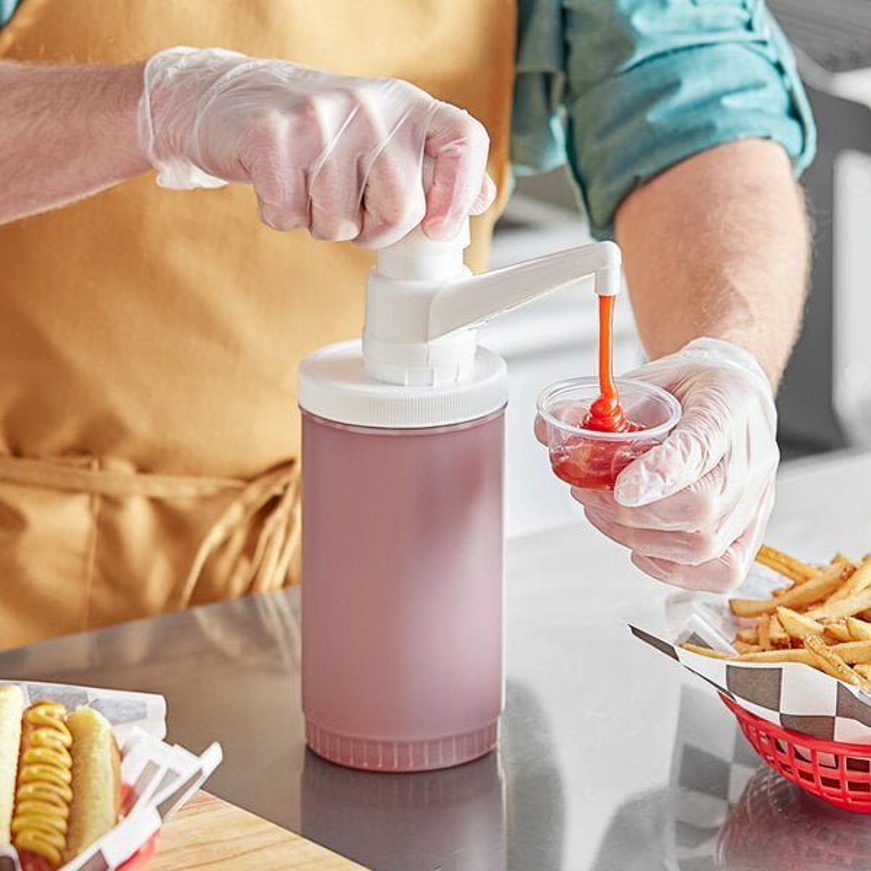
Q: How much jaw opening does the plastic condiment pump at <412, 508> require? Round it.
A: 0.1 m
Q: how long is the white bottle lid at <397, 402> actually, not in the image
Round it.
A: 0.1 m
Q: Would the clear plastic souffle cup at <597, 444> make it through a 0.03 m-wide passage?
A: No
